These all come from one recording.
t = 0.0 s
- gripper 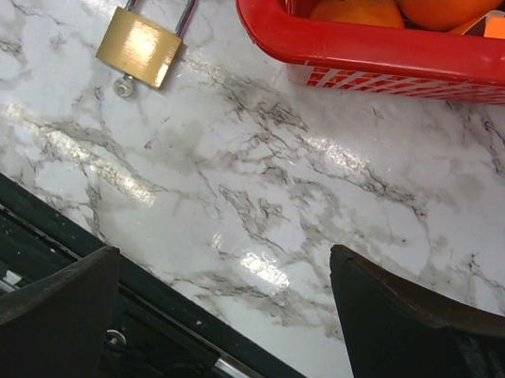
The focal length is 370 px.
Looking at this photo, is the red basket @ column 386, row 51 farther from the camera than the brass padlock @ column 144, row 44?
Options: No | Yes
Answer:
No
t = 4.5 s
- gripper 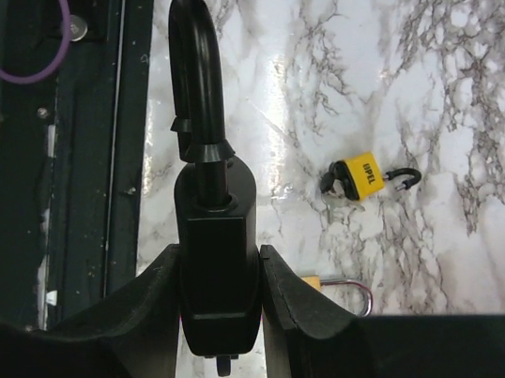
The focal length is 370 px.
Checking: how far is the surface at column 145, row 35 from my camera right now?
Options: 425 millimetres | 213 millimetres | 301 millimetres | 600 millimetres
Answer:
425 millimetres
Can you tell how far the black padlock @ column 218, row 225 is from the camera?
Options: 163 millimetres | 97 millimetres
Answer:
97 millimetres
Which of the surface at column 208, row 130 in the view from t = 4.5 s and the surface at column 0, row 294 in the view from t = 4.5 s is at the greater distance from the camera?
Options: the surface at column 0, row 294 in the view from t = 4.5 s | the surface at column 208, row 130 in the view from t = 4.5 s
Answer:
the surface at column 0, row 294 in the view from t = 4.5 s
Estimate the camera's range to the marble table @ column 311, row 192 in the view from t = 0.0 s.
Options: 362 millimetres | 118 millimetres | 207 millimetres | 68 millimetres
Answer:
362 millimetres
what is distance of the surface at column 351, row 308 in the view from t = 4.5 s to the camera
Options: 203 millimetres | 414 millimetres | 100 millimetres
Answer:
414 millimetres
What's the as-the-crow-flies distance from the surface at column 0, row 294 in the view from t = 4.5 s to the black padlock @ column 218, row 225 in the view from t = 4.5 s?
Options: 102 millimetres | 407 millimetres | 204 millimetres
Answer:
407 millimetres
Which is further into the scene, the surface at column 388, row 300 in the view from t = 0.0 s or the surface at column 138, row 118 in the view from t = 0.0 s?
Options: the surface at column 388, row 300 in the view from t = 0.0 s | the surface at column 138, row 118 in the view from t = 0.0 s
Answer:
the surface at column 138, row 118 in the view from t = 0.0 s
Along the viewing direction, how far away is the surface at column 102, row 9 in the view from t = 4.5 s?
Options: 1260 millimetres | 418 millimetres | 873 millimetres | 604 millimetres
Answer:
418 millimetres
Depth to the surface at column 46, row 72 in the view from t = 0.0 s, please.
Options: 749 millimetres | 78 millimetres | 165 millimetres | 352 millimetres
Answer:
352 millimetres
